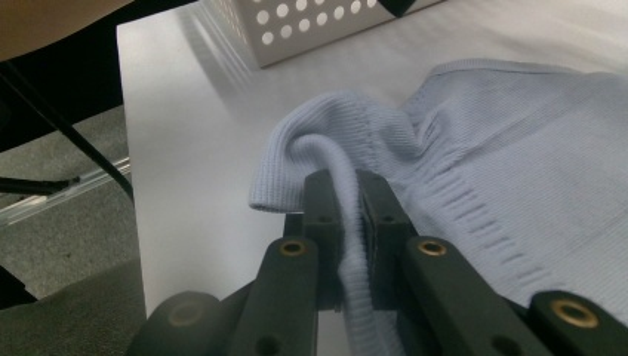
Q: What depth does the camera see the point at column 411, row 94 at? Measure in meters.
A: 0.210m
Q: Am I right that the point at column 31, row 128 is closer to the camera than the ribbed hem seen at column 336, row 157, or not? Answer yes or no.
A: no
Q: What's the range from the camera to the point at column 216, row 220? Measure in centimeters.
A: 16.8cm
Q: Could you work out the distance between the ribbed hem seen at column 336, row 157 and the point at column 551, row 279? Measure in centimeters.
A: 8.7cm
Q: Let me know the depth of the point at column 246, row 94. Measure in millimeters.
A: 235mm
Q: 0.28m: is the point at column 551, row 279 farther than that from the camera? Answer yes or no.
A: no
